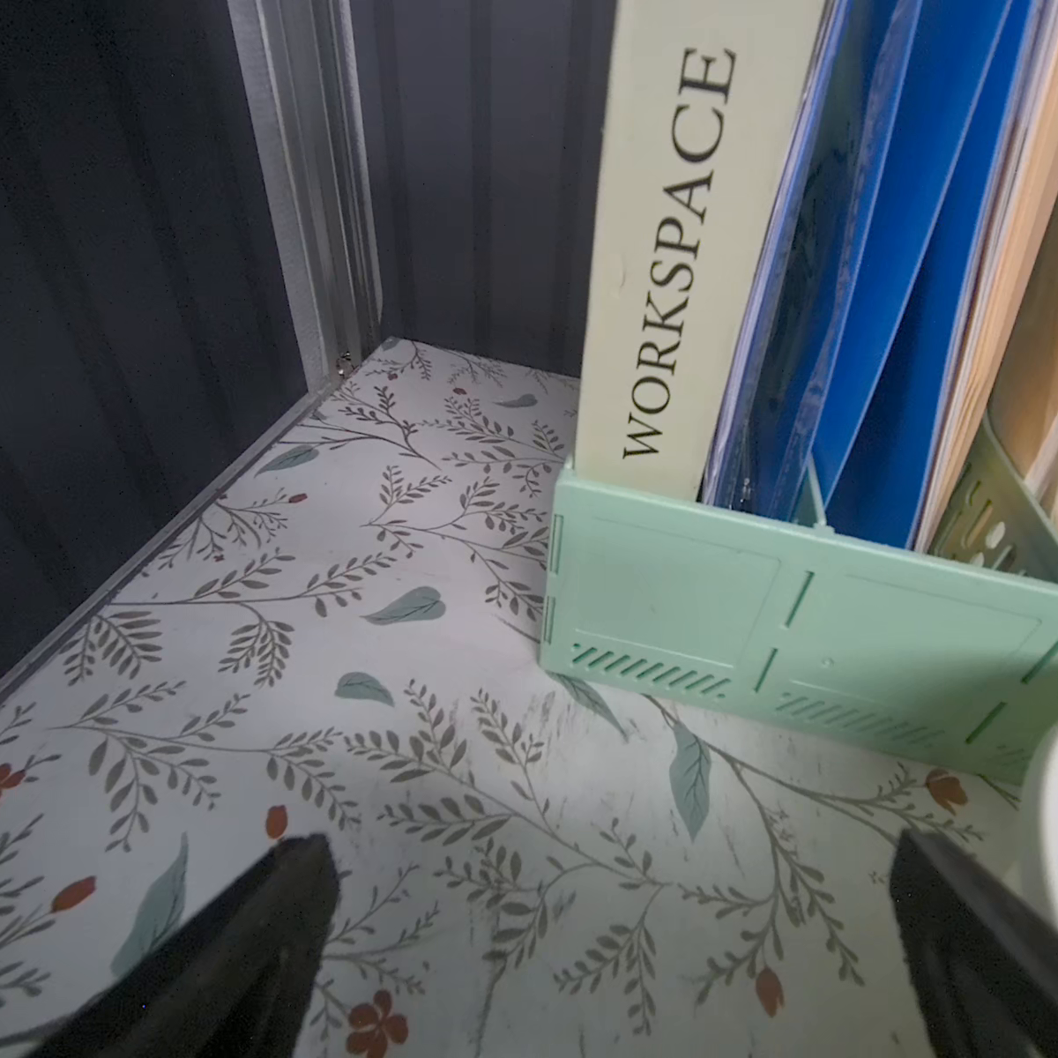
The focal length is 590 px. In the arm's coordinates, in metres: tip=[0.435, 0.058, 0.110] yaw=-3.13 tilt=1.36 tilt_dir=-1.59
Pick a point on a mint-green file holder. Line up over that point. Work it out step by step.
Mint-green file holder: at (812, 606)
Going straight down, the gripper lands at: (559, 1042)
Offset right in the picture: about 0.071 m
Offset up in the picture: about 0.092 m
Picture right, in the arm's axes = (cos(yaw), sin(yaw)) = (cos(-3.13), sin(-3.13)) = (-1.000, -0.012)
Picture up, in the arm's axes = (-sin(yaw), cos(yaw)) = (0.012, -1.000)
Move = offset right * picture right + offset up * picture up = 0.071 * (-1.000, -0.012) + 0.092 * (0.012, -1.000) = (-0.070, -0.093) m
New position = tip + move = (0.435, 0.058) + (-0.070, -0.093) = (0.365, -0.035) m
Distance to move = sqrt((-0.070)^2 + (-0.093)^2) = 0.116 m
Lined up before moving (within 0.02 m)? 0.116 >= 0.02, so no
